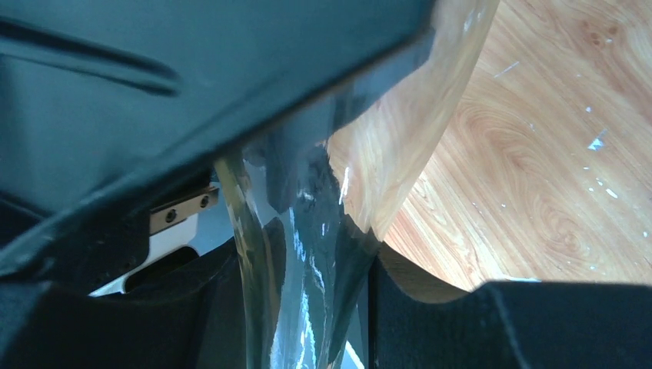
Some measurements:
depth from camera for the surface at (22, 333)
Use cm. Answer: 3.4
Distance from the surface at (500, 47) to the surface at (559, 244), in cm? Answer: 18.3
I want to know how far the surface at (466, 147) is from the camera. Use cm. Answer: 32.1
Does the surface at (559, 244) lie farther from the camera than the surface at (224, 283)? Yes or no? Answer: Yes.
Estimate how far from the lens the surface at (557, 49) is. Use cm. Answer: 26.7
